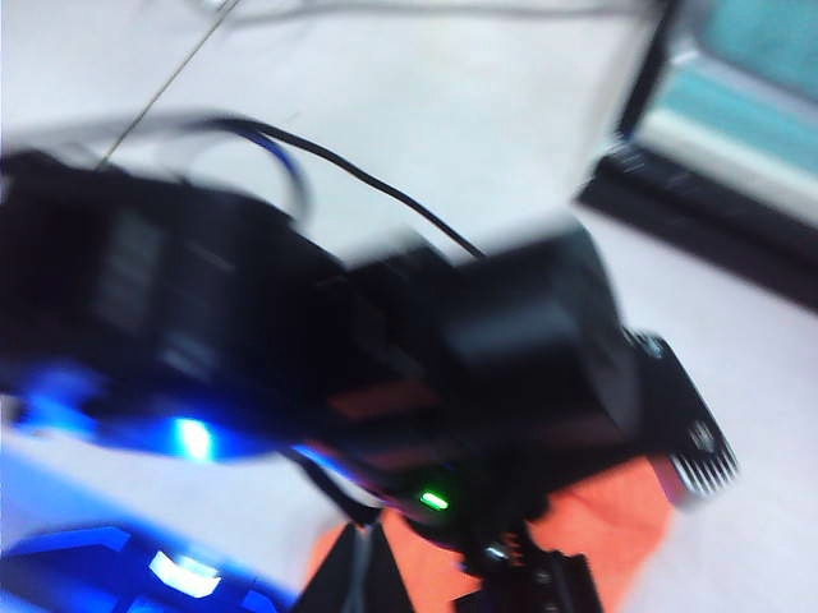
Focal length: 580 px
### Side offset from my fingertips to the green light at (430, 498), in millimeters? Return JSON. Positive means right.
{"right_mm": 12}

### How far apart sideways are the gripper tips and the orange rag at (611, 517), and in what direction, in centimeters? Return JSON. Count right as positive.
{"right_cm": 12.2}

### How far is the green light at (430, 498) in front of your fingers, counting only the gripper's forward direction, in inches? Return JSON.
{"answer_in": 3.0}

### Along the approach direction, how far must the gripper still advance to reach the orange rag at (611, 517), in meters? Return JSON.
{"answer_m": 0.171}

